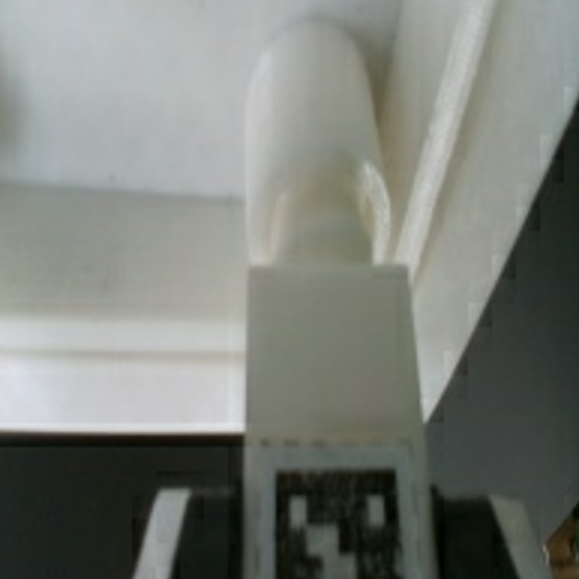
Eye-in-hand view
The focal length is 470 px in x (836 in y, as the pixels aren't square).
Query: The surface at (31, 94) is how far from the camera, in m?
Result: It's 0.116 meters away.
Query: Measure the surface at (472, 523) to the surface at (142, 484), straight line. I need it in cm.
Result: Straight line: 16.5 centimeters.
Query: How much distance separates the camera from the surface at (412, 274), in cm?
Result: I'd say 11.7 centimeters.
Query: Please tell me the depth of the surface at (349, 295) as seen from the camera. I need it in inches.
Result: 3.2 inches, roughly.
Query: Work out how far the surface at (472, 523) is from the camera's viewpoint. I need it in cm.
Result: Somewhere near 7.6 centimeters.
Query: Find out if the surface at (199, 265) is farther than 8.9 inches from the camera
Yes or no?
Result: No
